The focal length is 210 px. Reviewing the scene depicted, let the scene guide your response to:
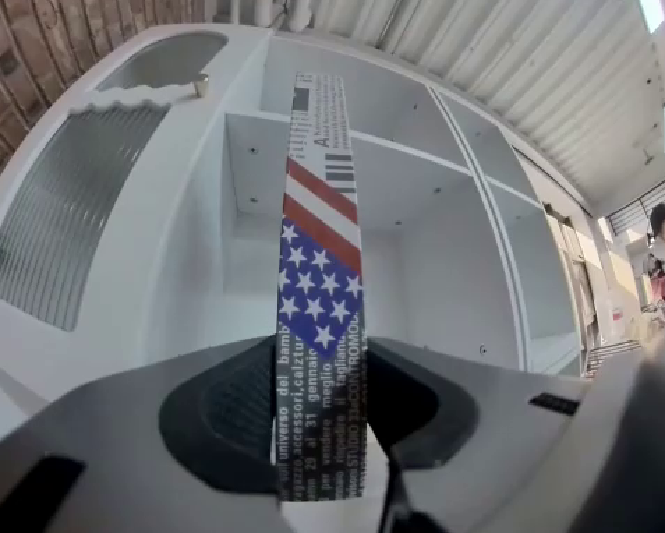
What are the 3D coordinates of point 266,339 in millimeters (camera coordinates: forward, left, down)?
(89, 28, 33)

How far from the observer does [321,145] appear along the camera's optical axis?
98 mm

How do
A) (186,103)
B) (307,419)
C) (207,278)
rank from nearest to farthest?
1. (307,419)
2. (186,103)
3. (207,278)

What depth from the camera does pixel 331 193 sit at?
96 mm

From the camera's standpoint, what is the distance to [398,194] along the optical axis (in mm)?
355

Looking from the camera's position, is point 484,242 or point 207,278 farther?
point 484,242

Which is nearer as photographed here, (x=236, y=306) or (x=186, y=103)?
(x=186, y=103)

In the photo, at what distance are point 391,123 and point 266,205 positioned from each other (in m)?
0.421

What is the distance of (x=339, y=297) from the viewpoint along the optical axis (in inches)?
3.56

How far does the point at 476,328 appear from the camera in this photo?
29.3 cm

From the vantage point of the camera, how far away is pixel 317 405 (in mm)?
79

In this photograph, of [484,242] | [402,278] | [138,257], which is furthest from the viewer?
[402,278]

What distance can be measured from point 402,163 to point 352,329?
27.9 cm

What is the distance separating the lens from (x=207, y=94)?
6.44 inches

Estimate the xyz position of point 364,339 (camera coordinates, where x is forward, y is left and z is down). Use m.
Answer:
(0.088, -0.014, 0.031)

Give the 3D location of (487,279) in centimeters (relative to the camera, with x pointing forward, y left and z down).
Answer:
(28.1, -23.0, 2.5)

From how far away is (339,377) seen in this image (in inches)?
3.28

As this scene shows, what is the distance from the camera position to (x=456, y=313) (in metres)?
0.332

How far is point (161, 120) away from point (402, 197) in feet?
1.238

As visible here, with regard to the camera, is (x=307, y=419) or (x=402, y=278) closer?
(x=307, y=419)

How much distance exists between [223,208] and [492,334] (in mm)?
430

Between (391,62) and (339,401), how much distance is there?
60.80 inches

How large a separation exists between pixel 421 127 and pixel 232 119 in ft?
1.404
